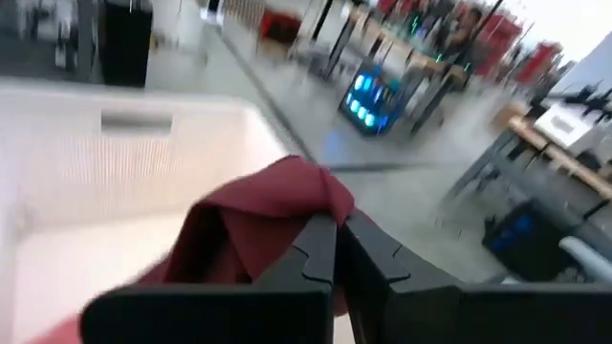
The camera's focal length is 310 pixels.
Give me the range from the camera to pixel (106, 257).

Estimated at 0.42 metres.

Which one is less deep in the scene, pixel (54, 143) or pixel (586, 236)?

The nearer one is pixel (54, 143).

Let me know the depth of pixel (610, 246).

The depth is 1.75 metres.

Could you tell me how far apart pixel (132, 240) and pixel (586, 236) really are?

About 2.40 metres apart.

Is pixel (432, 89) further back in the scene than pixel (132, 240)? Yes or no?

yes

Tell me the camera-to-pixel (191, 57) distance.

I'd estimate 2.80 metres.

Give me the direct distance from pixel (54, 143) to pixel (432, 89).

Estimated: 3.30 metres.

